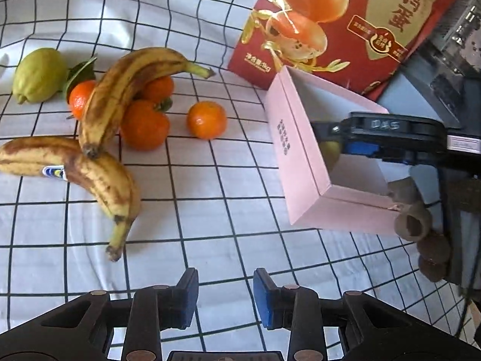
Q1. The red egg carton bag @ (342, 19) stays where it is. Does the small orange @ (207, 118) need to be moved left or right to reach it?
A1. right

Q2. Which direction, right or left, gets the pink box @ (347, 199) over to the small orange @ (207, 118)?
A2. left

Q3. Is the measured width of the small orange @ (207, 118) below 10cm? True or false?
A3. true

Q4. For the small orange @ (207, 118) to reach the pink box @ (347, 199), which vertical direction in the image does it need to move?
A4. down

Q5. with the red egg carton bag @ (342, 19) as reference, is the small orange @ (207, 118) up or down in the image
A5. down

